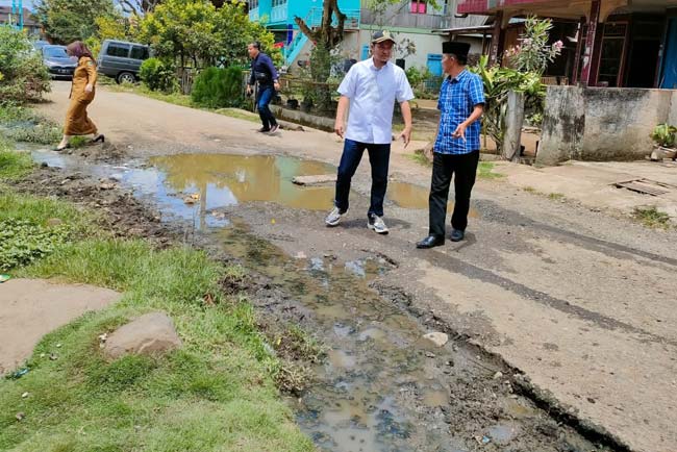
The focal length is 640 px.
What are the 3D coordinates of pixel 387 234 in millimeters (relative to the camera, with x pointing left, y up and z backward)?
(-480, -86, -6172)

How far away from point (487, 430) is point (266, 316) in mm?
1652

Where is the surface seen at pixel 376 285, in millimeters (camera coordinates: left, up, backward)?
(-291, -459, -4867)

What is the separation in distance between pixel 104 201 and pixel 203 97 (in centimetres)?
1214

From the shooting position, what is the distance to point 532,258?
5660mm

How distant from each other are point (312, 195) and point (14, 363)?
490 centimetres

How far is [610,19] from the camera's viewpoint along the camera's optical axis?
16125mm

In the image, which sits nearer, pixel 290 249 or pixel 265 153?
pixel 290 249

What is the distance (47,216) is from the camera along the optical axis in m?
5.66

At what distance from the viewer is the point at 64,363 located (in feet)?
10.2

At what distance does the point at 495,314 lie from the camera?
14.3 ft

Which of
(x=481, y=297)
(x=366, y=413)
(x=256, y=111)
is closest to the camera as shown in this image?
(x=366, y=413)

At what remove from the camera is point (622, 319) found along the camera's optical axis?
14.4ft

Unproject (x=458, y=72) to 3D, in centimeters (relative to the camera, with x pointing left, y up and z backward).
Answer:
(-107, 136, -564)

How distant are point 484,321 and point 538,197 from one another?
453 cm

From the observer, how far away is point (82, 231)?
5414 millimetres

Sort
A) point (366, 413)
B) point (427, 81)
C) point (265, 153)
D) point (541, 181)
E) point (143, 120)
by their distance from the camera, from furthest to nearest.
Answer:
point (427, 81) → point (143, 120) → point (265, 153) → point (541, 181) → point (366, 413)

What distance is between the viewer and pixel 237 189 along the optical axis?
796cm

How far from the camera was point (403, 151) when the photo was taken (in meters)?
11.6

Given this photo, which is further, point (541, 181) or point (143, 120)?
point (143, 120)

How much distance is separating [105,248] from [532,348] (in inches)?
123

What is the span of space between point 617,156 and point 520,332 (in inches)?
282
